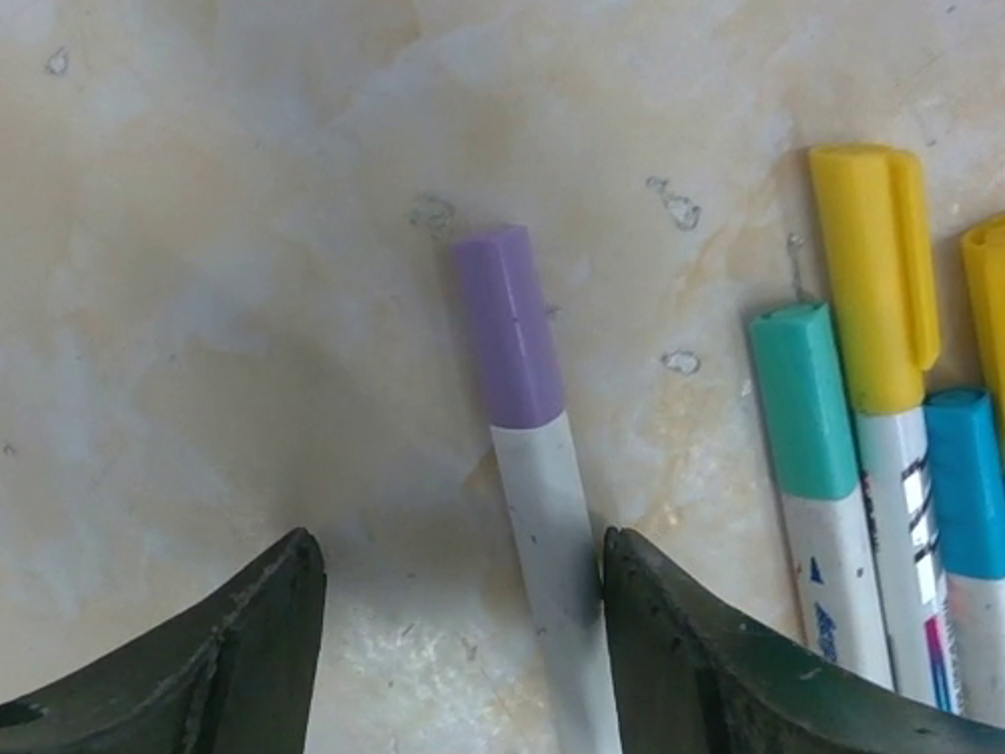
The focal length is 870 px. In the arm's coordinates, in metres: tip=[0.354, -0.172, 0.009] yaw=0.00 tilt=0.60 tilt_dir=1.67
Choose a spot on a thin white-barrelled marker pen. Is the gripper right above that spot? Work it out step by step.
Thin white-barrelled marker pen: pixel (554, 560)
Spot straight below the gripper: (462, 547)
Error right in the picture ≈ 0.016 m
Error up in the picture ≈ 0.000 m
Picture right, in the arm's axes = (cos(yaw), sin(yaw)) = (cos(0.00), sin(0.00)) = (1.000, 0.000)
Picture up, in the arm's axes = (-sin(yaw), cos(yaw)) = (0.000, 1.000)
Move = error right × picture right + error up × picture up = 0.016 × (1.000, 0.000) + 0.000 × (0.000, 1.000) = (0.016, 0.000) m
New position = tip + move = (0.354, -0.172) + (0.016, 0.000) = (0.370, -0.172) m
Length of the move = √(0.016² + 0.000²) = 0.016 m
Lined up (within 0.02 m)? 0.016 < 0.02, so yes
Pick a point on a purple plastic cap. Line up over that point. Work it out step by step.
Purple plastic cap: pixel (504, 327)
Spot straight below the gripper: (462, 547)
Error right in the picture ≈ 0.007 m
Error up in the picture ≈ 0.039 m
Picture right, in the arm's axes = (cos(yaw), sin(yaw)) = (cos(0.00), sin(0.00)) = (1.000, 0.000)
Picture up, in the arm's axes = (-sin(yaw), cos(yaw)) = (0.000, 1.000)
Move = error right × picture right + error up × picture up = 0.007 × (1.000, 0.000) + 0.039 × (0.000, 1.000) = (0.007, 0.039) m
New position = tip + move = (0.354, -0.172) + (0.007, 0.039) = (0.361, -0.133) m
Length of the move = √(0.007² + 0.039²) = 0.040 m
Lined up already (within 0.02 m)? 0.040 ≥ 0.02, so no
